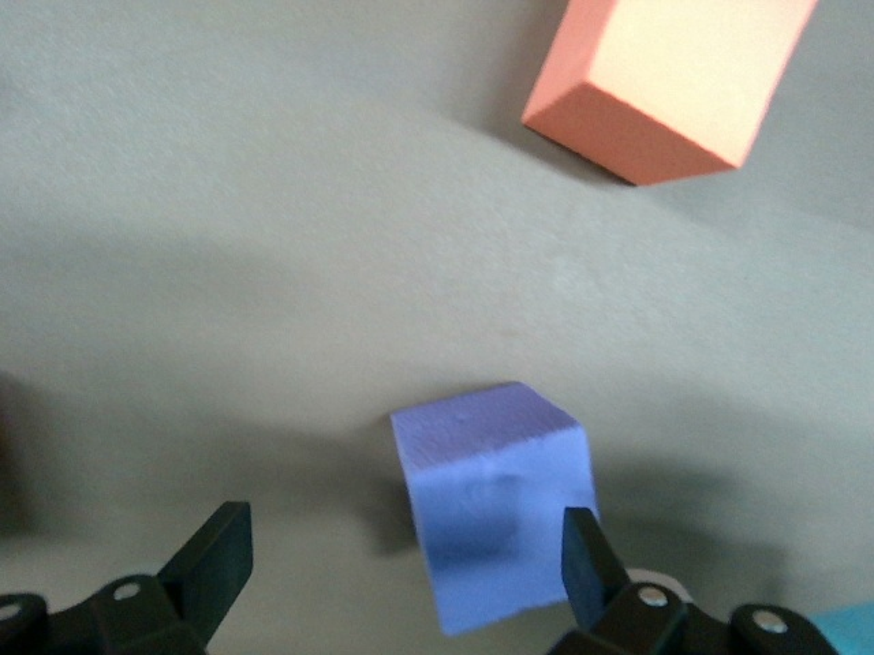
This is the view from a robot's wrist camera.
the purple block @ <493, 519> sideways distance from gripper (cm; count right as positive) ... 2.6
the orange block @ <669, 82> sideways distance from gripper (cm; use signs: + is right) ... 7.9
the orange block @ <669, 82> vert. offset from the tool axis, wrist cam (cm; positive means up) ... 13.8
the orange block @ <669, 82> approach depth from fingertips (cm) ... 0.5
